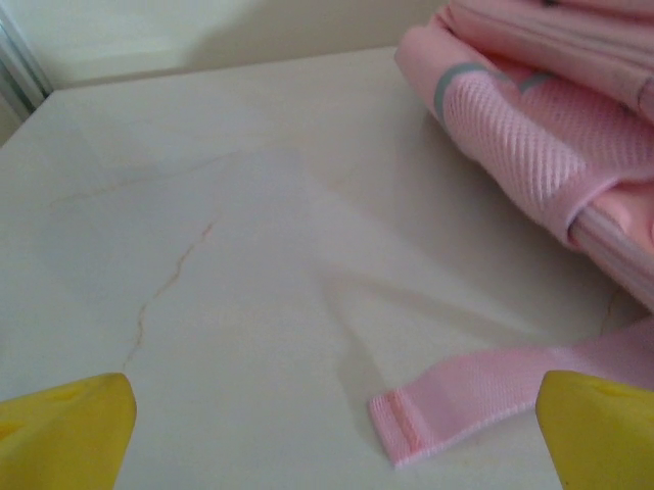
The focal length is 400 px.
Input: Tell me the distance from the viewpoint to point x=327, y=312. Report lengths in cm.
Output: around 18.7 cm
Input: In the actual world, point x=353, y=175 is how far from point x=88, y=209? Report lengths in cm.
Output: around 17.7 cm
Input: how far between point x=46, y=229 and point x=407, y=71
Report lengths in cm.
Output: around 24.9 cm
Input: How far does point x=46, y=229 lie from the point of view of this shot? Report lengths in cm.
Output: around 25.7 cm
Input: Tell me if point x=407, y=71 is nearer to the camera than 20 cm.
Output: no
